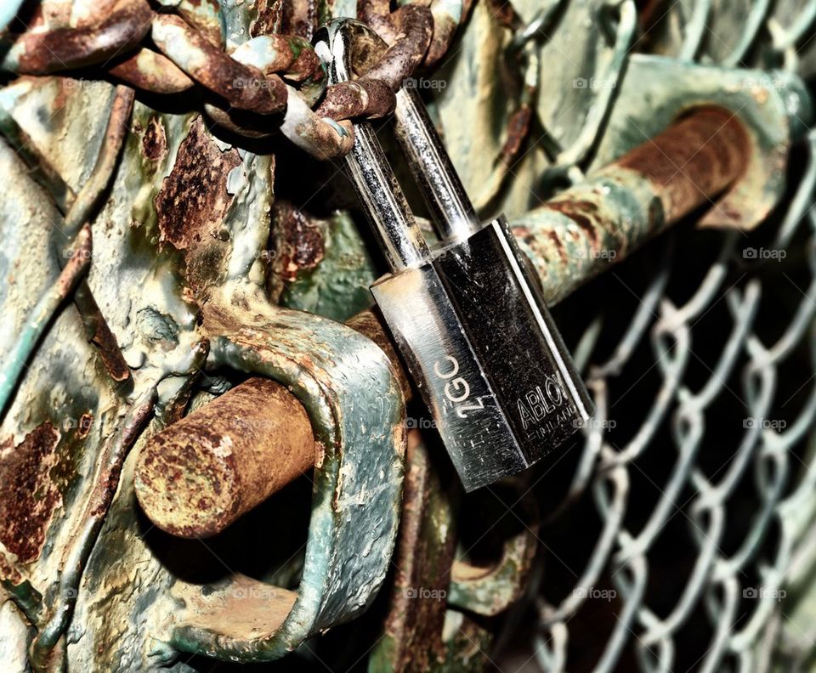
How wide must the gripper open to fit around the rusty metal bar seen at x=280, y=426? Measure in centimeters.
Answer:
approximately 1.7 cm
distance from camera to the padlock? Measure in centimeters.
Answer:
approximately 33.1 cm
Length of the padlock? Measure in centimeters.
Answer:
approximately 9.7 cm
